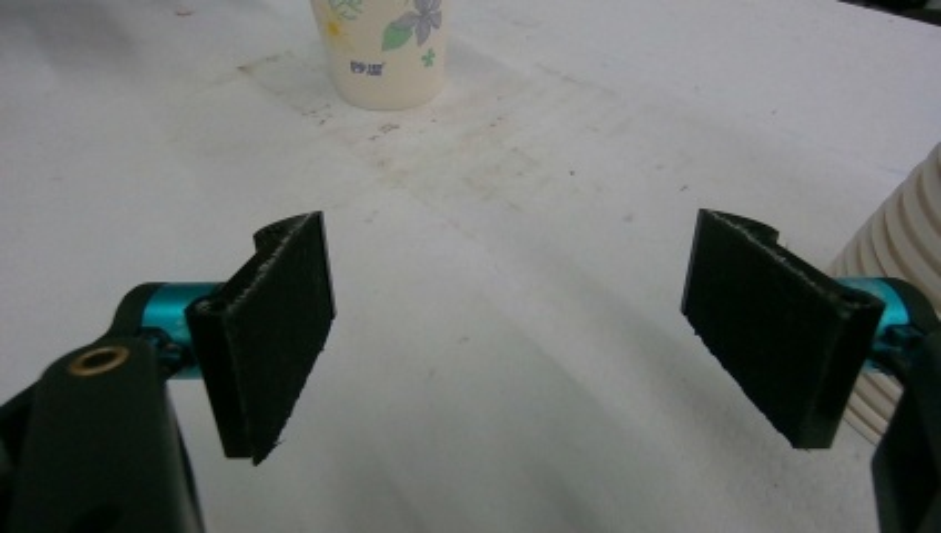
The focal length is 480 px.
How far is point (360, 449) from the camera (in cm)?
11.9
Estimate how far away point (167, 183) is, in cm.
18.8
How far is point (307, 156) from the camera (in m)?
0.200
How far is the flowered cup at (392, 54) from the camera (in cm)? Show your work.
Actual size ≈ 5.3 cm
Endpoints: (327, 54), (444, 54)
Size in pixels = 444 − 327 = 117 px
Distance = focal length × actual size ÷ size in pixels = 480 × 5.3 ÷ 117 = 21.7 cm
